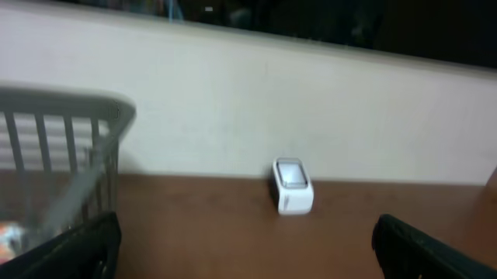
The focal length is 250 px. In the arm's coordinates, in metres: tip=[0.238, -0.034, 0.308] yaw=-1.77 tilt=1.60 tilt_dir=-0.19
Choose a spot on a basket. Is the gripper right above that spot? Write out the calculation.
Basket: at (63, 129)
Spot straight below the gripper: below the picture
Offset right in the picture ~ -0.255 m
Offset up in the picture ~ 0.260 m
Picture right, in the arm's axes = (cos(yaw), sin(yaw)) = (cos(-1.77), sin(-1.77)) = (-0.198, -0.980)
Picture up, in the arm's axes = (-sin(yaw), cos(yaw)) = (0.980, -0.198)
Move = offset right * picture right + offset up * picture up = -0.255 * (-0.198, -0.980) + 0.260 * (0.980, -0.198) = (0.305, 0.198) m
Target = tip + move = (0.238, -0.034) + (0.305, 0.198) = (0.543, 0.164) m
Length of the move = sqrt(0.305**2 + 0.198**2) = 0.364 m
Lined up (within 0.02 m)? 0.364 >= 0.02, so no
